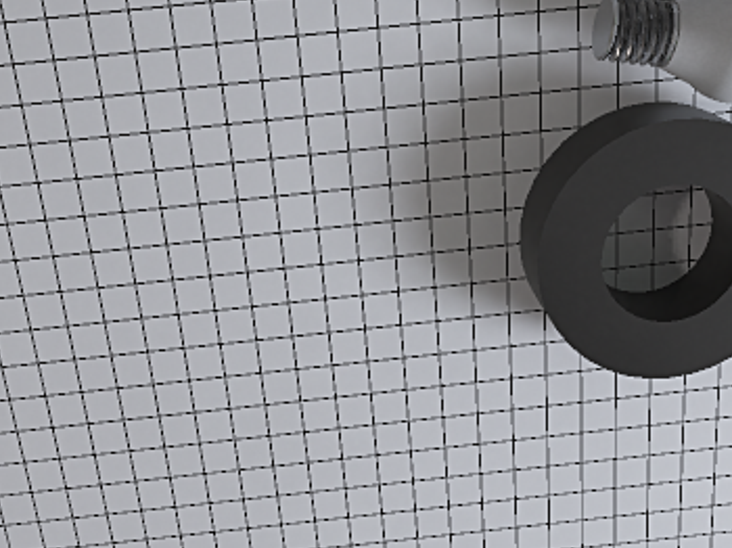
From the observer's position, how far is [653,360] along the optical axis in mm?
237

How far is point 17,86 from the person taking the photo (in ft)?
0.736

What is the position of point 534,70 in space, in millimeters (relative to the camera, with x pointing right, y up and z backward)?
(37, 45, -232)

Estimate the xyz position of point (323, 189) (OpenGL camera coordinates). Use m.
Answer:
(-0.010, 0.019, -0.237)

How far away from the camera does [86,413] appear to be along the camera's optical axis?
252 millimetres

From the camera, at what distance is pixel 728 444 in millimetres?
269

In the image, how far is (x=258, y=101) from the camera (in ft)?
0.753

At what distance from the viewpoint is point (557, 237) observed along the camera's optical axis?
225mm

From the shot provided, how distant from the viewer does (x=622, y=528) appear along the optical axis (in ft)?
0.903

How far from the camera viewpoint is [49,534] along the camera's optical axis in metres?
0.263
